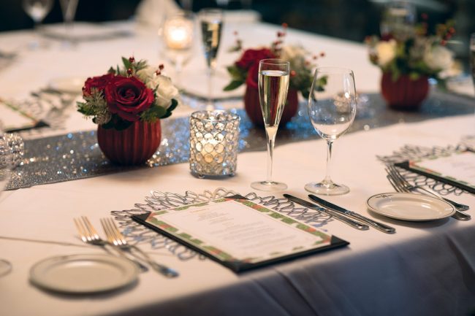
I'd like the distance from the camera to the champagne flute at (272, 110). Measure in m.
about 1.76 meters
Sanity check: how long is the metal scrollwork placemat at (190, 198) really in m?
about 0.34 meters
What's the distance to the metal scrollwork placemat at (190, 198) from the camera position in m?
about 1.73 meters
